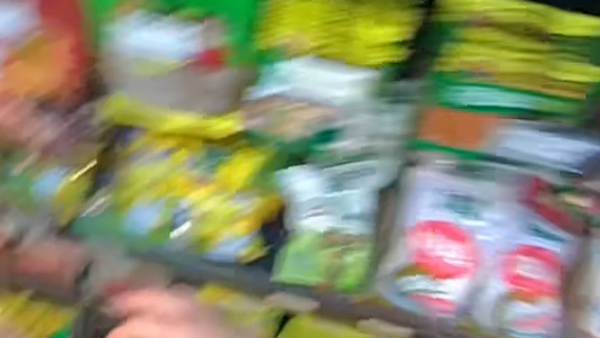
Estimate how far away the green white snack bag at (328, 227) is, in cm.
99.4
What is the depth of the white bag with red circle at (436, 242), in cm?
98.2
